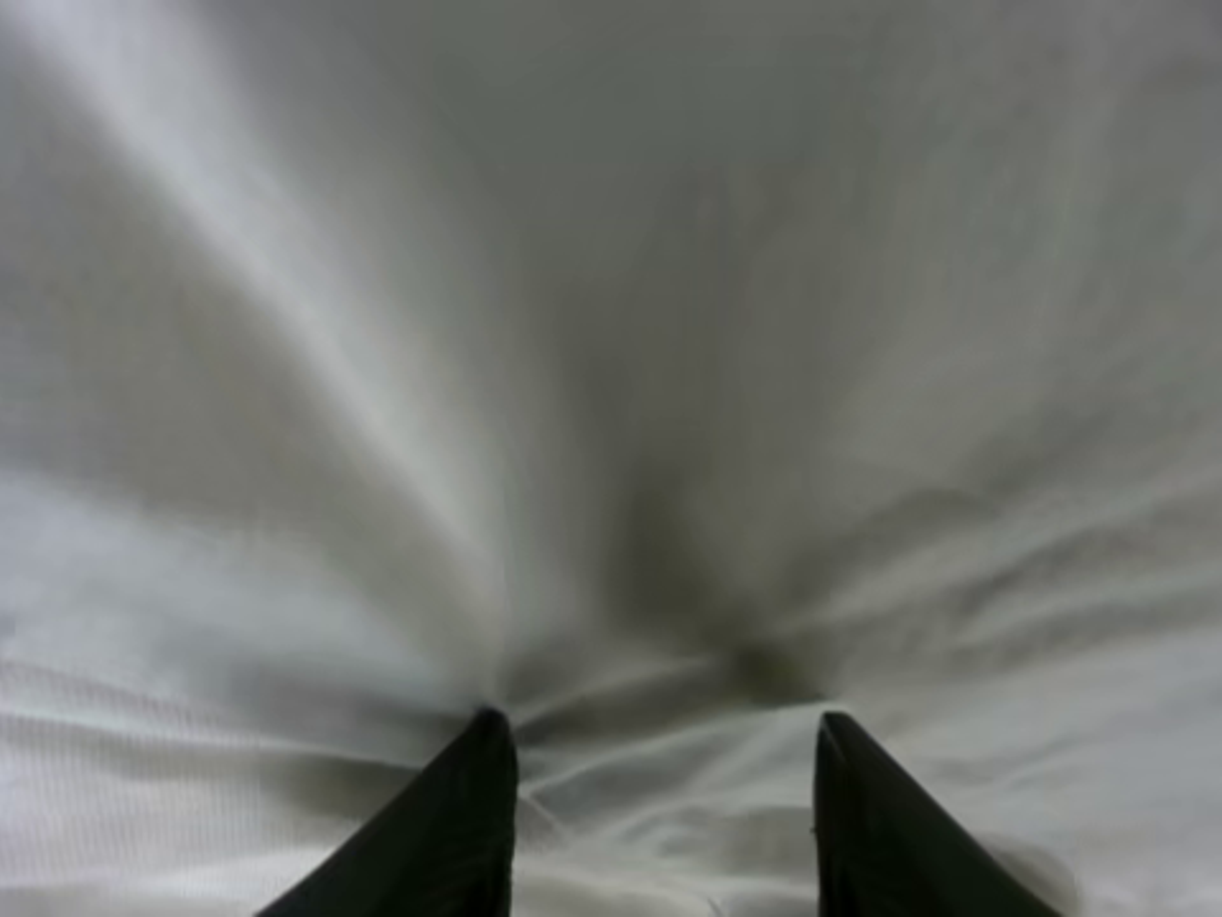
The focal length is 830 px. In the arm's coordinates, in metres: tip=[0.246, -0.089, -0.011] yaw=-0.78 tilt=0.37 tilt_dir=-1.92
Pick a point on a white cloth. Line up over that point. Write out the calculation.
White cloth: at (1027, 475)
Going straight down, the gripper lands at: (652, 704)
Error right in the picture ≈ 0.036 m
Error up in the picture ≈ 0.035 m
Picture right, in the arm's axes = (cos(yaw), sin(yaw)) = (cos(-0.78), sin(-0.78)) = (0.711, -0.703)
Picture up, in the arm's axes = (-sin(yaw), cos(yaw)) = (0.703, 0.711)
Move = error right × picture right + error up × picture up = 0.036 × (0.711, -0.703) + 0.035 × (0.703, 0.711) = (0.050, 0.000) m
New position = tip + move = (0.246, -0.089) + (0.050, 0.000) = (0.296, -0.089) m
Length of the move = √(0.050² + 0.000²) = 0.050 m
Lined up before moving (within 0.02 m)? 0.050 ≥ 0.02, so no
